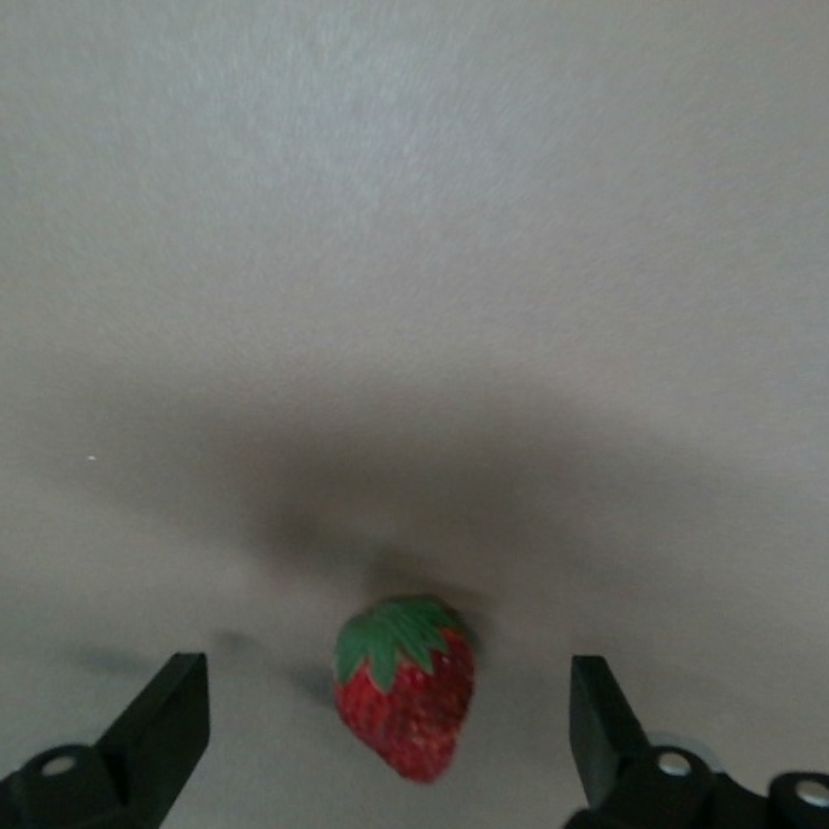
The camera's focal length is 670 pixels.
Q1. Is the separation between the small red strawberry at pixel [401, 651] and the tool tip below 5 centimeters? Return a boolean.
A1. true

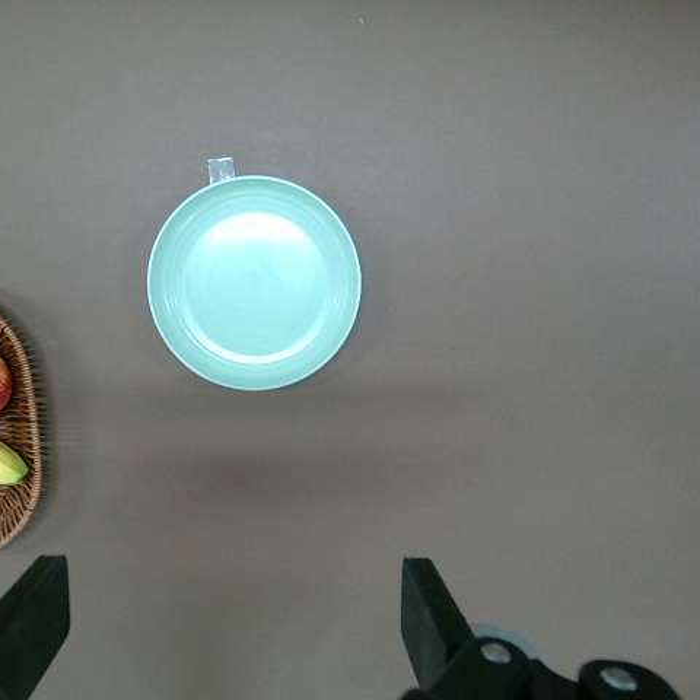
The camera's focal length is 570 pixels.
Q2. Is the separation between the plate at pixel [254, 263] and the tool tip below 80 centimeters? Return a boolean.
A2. true

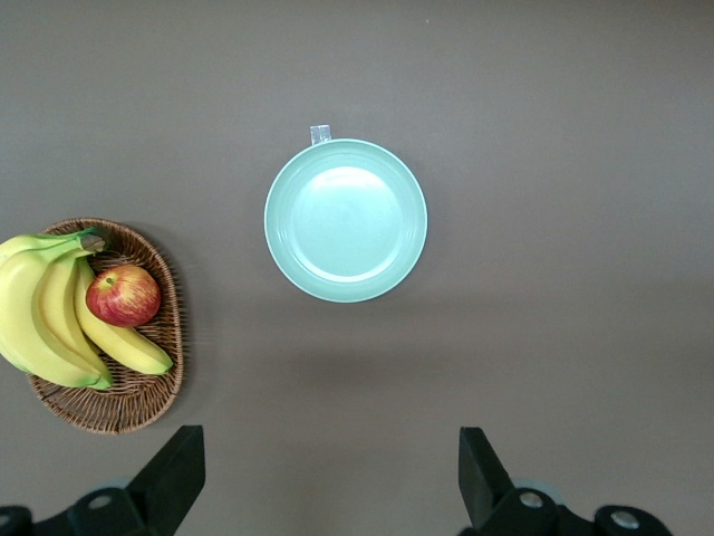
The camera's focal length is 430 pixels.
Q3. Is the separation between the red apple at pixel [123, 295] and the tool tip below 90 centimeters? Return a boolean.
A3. true

